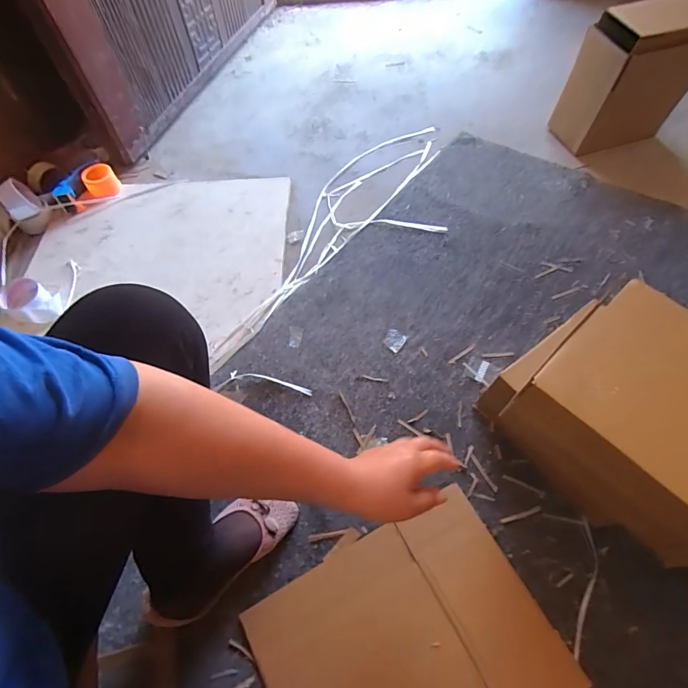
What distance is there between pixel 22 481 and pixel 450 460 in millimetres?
384

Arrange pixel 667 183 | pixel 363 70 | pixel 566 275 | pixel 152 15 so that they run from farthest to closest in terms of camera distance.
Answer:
pixel 363 70 > pixel 152 15 > pixel 667 183 > pixel 566 275

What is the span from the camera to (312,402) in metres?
0.76

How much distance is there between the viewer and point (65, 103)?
1.06 metres

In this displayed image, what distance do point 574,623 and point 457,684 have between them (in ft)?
0.62

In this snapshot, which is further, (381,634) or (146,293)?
(381,634)

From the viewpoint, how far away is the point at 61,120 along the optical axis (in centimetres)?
110.3

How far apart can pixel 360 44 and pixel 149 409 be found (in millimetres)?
1532

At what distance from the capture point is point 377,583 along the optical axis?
2.010 feet

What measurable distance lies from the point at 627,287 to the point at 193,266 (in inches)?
33.55

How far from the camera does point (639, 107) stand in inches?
40.56

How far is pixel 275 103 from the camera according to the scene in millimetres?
1259

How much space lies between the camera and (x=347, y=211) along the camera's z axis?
1023 millimetres

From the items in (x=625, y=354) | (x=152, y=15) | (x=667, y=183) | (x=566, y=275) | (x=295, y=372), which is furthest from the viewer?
(x=152, y=15)

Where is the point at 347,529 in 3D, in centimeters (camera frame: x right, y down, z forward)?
(0.6, 29.4, 64.8)

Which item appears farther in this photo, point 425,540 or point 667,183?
point 667,183

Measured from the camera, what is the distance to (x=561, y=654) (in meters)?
0.56

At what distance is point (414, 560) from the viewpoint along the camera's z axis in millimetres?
618

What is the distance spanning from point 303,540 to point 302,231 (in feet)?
2.21

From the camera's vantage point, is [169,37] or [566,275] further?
[169,37]

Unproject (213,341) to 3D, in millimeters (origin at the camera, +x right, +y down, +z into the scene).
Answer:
(-259, -5, 806)

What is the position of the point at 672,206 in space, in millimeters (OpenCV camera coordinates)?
(805, -336, 999)

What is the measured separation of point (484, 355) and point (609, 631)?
0.46m
